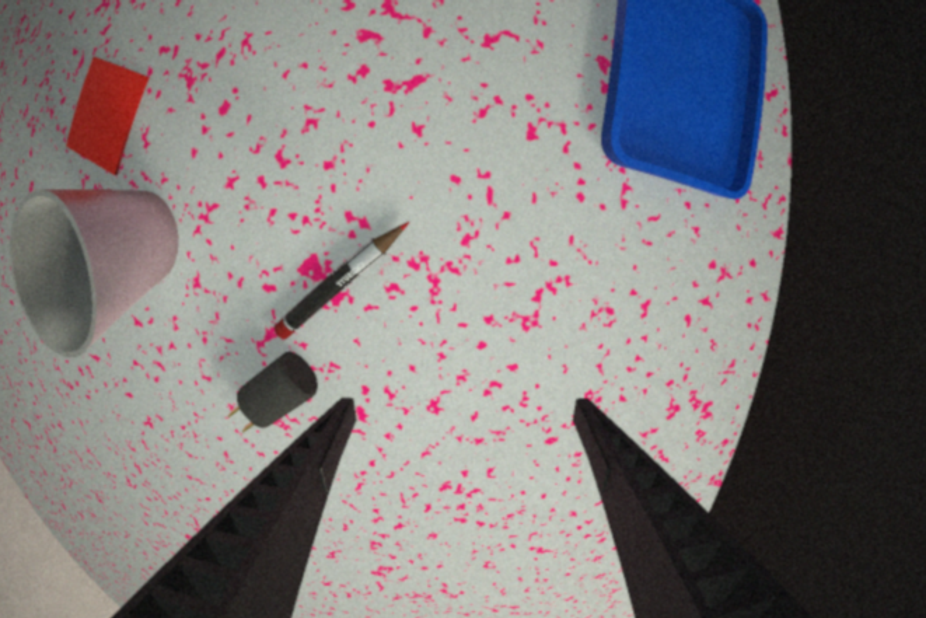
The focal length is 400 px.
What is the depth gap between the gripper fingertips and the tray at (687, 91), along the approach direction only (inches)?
3.7
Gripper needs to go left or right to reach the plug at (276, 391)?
left
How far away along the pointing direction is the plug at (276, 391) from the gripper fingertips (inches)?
2.9
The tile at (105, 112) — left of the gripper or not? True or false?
true
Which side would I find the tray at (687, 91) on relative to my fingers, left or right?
right
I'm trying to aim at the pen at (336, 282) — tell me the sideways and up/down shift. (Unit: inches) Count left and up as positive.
+2.4, +0.6
